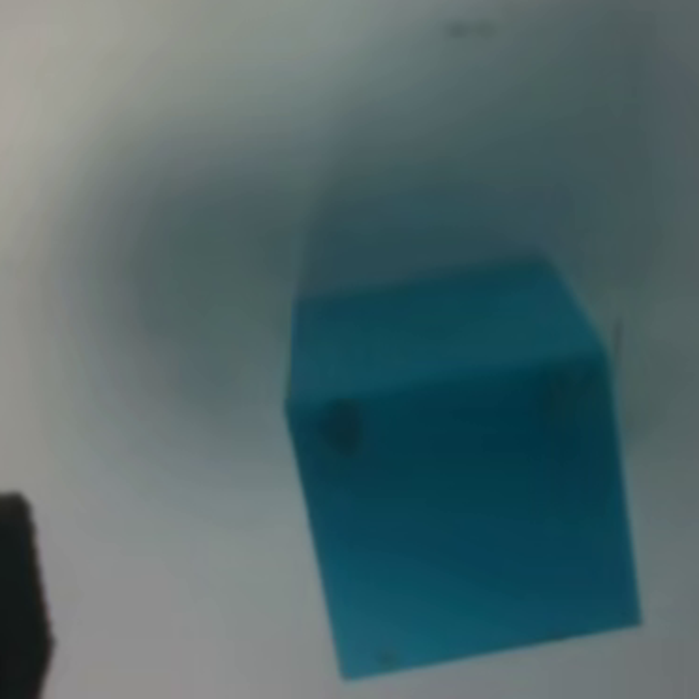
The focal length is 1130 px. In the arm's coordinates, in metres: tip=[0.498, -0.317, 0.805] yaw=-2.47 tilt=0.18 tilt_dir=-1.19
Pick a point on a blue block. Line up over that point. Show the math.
Blue block: at (451, 418)
Spot straight below the gripper: (436, 468)
Gap right in the image ≈ 0.001 m
Gap up in the image ≈ 0.007 m
Image right, in the arm's axes = (cos(yaw), sin(yaw)) = (cos(-2.47), sin(-2.47)) = (-0.783, -0.622)
Image up, in the arm's axes = (-sin(yaw), cos(yaw)) = (0.622, -0.783)
Move = gap right × image right + gap up × image up = 0.001 × (-0.783, -0.622) + 0.007 × (0.622, -0.783) = (0.004, -0.006) m
Target = tip + move = (0.498, -0.317) + (0.004, -0.006) = (0.502, -0.323) m
Distance to move = √(0.004² + (-0.006)²) = 0.007 m
Lined up already (within 0.02 m)? 0.007 < 0.02, so yes
